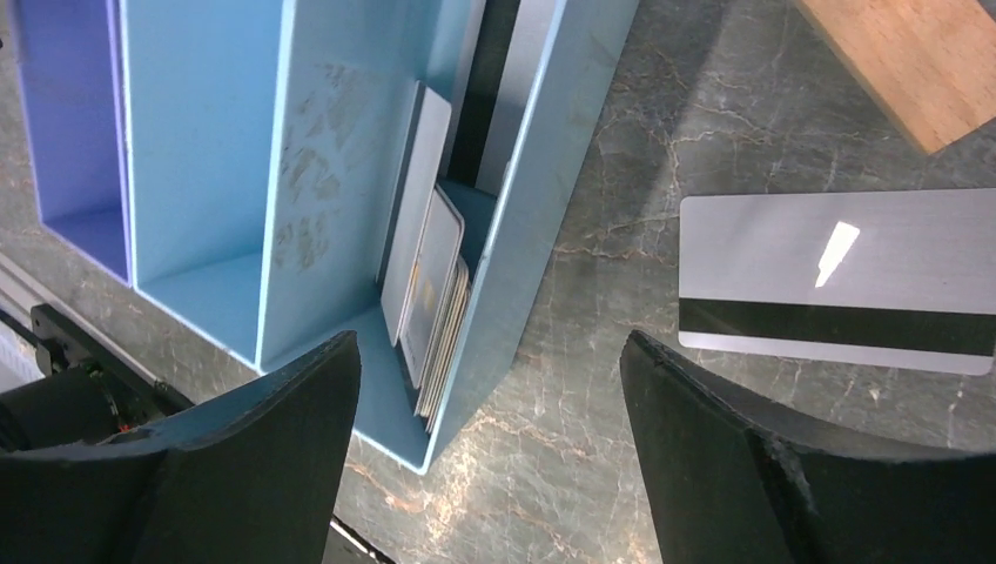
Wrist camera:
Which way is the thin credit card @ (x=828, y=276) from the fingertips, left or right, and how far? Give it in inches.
4.1 in to the right
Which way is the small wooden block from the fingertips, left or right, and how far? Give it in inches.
4.1 in to the right
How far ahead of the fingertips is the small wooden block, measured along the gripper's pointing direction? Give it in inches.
1.6 in
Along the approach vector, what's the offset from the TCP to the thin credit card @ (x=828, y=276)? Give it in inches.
0.8 in
